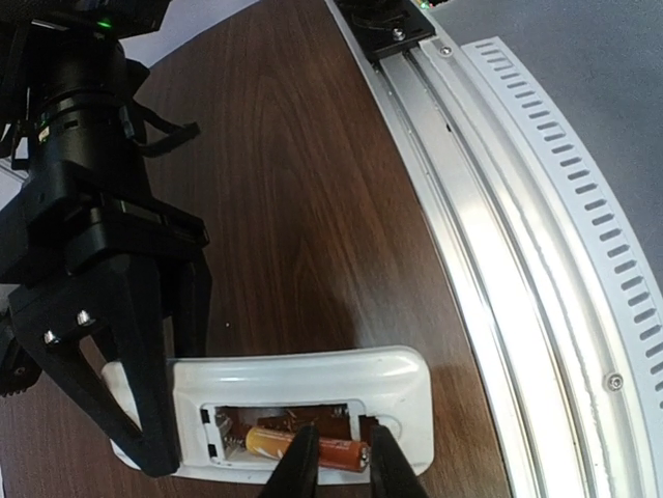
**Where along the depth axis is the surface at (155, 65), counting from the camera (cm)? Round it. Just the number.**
43

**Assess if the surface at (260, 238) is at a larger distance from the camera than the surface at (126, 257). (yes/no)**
yes

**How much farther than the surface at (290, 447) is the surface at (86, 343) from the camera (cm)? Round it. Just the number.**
21

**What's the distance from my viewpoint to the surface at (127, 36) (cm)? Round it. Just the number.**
13

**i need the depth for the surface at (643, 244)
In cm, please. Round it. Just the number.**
16

